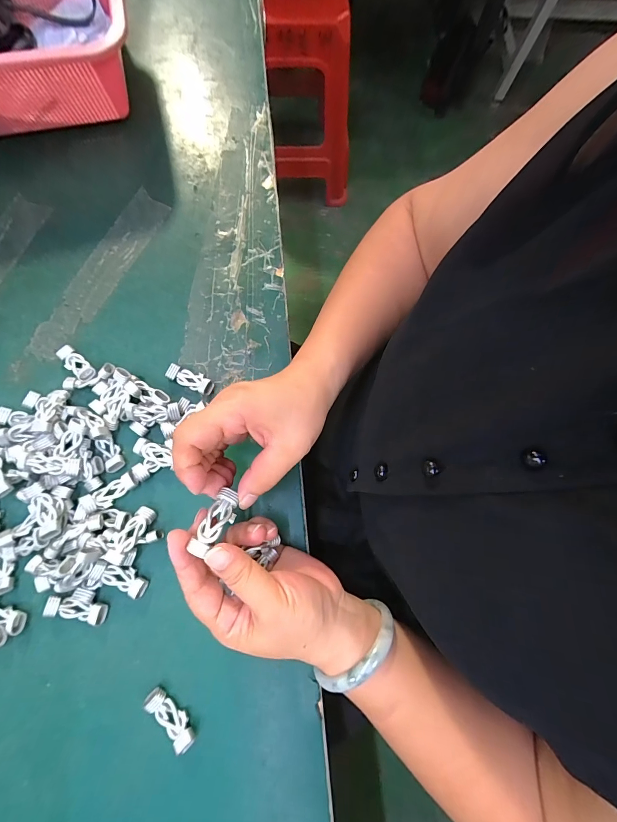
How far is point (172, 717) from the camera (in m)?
0.240
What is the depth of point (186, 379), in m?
0.305
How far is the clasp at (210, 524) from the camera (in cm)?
22.0
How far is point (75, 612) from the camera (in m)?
0.259
